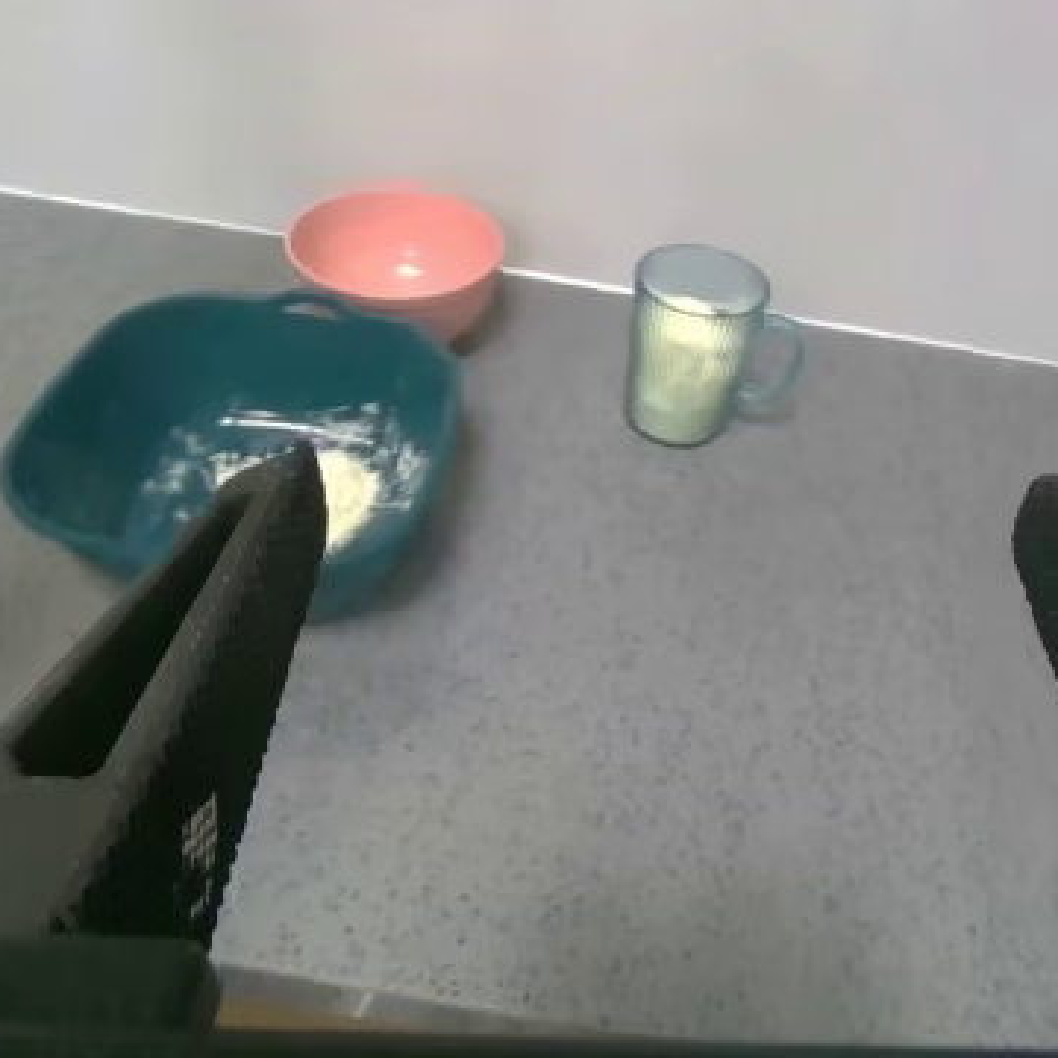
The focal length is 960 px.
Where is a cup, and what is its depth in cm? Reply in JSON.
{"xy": [697, 324], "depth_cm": 57.5}
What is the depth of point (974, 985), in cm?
41.9
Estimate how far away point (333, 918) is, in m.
0.408
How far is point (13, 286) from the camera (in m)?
0.704
